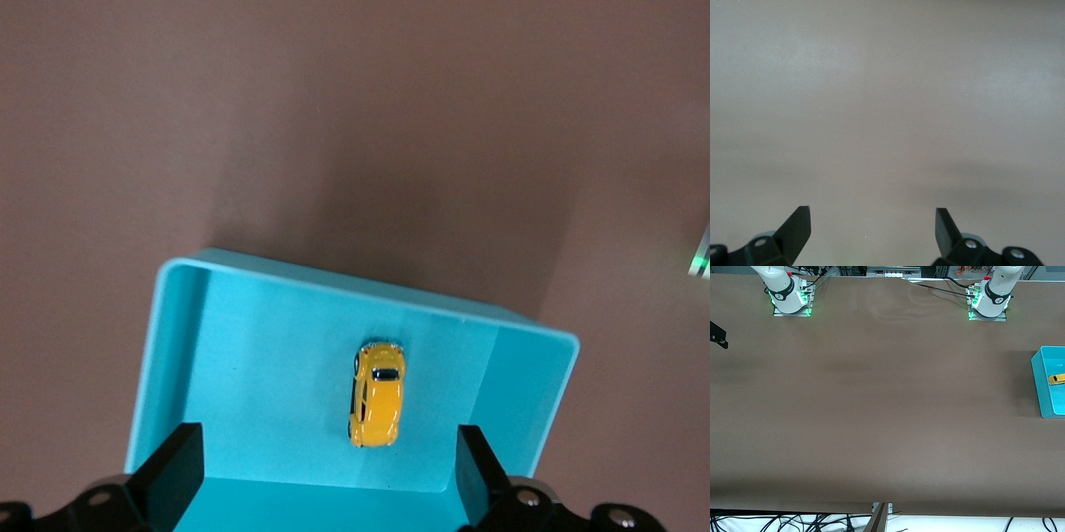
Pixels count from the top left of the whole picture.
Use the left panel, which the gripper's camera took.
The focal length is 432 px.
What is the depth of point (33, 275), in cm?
34.2
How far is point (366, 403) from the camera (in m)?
0.392
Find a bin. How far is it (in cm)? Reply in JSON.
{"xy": [167, 366], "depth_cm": 33.0}
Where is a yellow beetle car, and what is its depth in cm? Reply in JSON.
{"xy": [377, 395], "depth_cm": 39.0}
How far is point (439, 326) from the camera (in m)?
0.427
